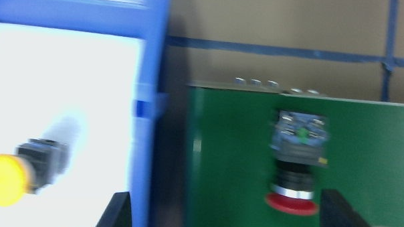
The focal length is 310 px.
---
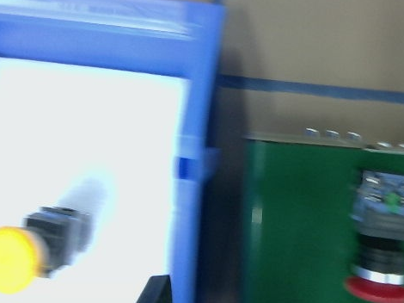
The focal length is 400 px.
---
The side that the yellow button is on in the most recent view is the left.
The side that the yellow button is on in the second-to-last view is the left.
